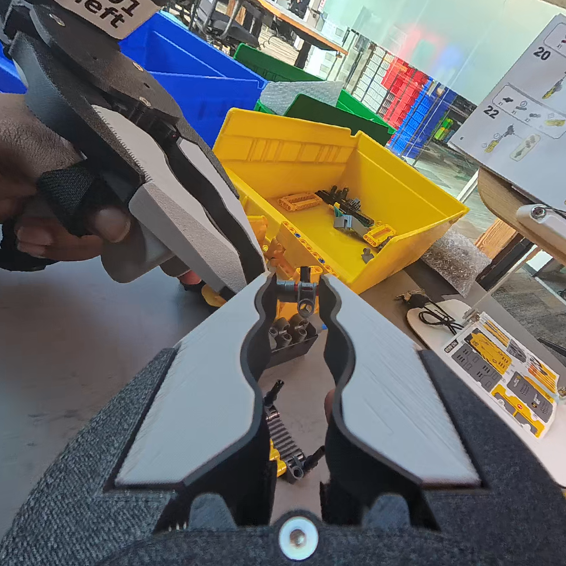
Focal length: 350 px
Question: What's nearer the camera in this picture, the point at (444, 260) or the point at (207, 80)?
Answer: It looks like the point at (207, 80) is nearer.

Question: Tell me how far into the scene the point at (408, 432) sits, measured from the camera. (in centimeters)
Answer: 6.8cm, roughly.

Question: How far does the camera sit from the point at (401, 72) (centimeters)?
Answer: Depth: 484.4cm.

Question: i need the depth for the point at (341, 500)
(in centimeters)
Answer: Roughly 19.6cm from the viewpoint.

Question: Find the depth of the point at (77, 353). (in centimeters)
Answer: Its depth is about 21.9cm.

